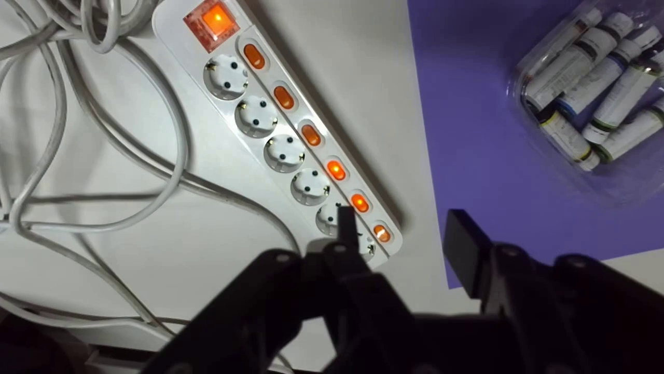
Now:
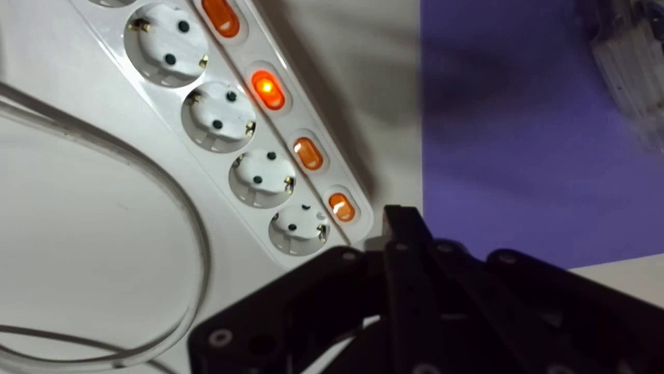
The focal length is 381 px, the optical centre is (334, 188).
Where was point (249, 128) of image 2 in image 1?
[325, 189]
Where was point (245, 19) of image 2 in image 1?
[324, 137]
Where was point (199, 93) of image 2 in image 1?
[298, 173]
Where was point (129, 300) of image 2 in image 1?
hidden
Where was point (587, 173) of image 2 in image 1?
[552, 201]
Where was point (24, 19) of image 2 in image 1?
[207, 141]
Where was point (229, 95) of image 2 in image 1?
[313, 172]
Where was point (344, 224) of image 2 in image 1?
[384, 244]
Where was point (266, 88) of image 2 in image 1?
[335, 169]
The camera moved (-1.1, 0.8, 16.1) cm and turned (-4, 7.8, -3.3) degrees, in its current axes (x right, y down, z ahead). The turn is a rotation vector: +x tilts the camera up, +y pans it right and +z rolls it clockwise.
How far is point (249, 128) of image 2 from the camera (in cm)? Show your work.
Same point in image 1: (325, 189)
Lens distortion: small
Without the rotation = (325, 189) rotated by (4, -7.8, 3.3) degrees = (273, 160)
Disparity in y = 160 - 128 = 32 px
Pixels from centre = 160 - 188 = -28 px
Depth = (focal length * move down - pixels from centre * move ahead) / disparity = (381 * 0.8 - (-28) * 16.1) / 32 = (304.8 - (-450.8)) / 32 = 755.6 / 32 = 23.6 cm
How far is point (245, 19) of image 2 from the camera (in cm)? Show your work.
Same point in image 1: (324, 137)
Lens distortion: small
Without the rotation = (324, 137) rotated by (4, -7.8, 3.3) degrees = (275, 107)
Disparity in y = 107 - 19 = 88 px
Pixels from centre = 107 - 188 = -81 px
Depth = (focal length * move down - pixels from centre * move ahead) / disparity = (381 * 0.8 - (-81) * 16.1) / 88 = (304.8 - (-1304.1)) / 88 = 1608.9 / 88 = 18.3 cm
